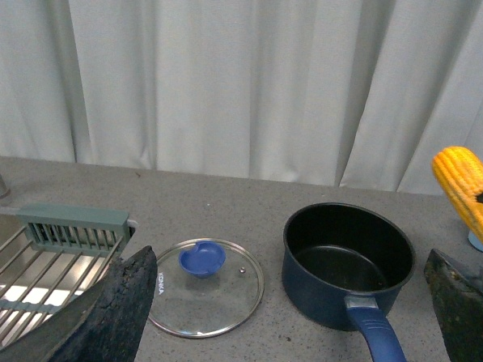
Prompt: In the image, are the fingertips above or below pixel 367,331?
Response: above

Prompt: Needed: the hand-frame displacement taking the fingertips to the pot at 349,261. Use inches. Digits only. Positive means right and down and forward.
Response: 5.2, 10.5, 12.1

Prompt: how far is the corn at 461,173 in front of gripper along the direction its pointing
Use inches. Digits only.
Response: 8.5

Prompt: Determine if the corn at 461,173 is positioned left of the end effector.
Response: no

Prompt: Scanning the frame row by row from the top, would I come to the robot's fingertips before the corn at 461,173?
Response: no

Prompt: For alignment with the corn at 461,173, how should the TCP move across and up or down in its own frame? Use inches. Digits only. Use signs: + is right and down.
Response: 7.8, 2.9

